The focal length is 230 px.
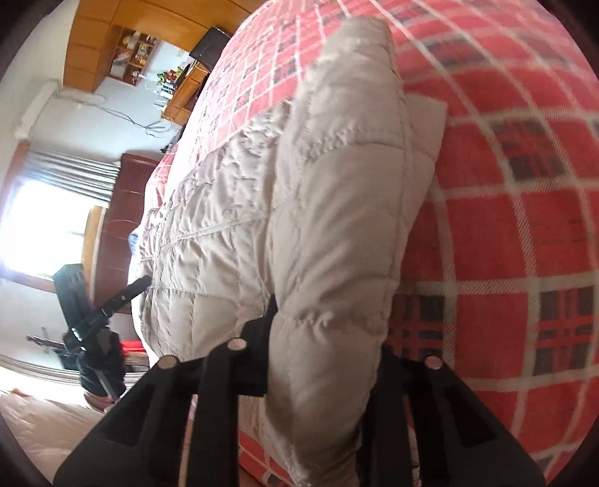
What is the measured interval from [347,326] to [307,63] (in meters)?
0.274

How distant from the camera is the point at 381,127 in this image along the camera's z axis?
73 mm

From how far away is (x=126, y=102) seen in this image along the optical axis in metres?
1.953

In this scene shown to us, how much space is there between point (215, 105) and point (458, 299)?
0.494 meters

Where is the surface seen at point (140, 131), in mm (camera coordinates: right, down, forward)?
(-2109, -1525, 2229)

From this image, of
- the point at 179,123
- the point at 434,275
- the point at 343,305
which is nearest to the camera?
the point at 343,305

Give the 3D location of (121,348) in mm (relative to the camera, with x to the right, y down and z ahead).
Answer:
(-315, 179, 285)

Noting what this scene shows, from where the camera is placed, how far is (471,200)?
3.52 inches

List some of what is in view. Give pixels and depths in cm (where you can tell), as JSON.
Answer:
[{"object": "garment", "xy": [337, 187], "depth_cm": 7.5}, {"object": "dark headboard", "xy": [119, 224], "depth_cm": 207.8}, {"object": "bright curtained window", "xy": [49, 224]}]

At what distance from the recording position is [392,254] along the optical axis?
0.236 ft

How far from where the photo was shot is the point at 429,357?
69 millimetres

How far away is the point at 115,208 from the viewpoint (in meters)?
2.023

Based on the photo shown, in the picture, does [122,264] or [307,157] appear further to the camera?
[122,264]

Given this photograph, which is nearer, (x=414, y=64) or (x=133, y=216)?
(x=414, y=64)

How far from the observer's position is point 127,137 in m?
2.105

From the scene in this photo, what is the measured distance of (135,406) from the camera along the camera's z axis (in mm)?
43

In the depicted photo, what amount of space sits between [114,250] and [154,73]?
2.421 m
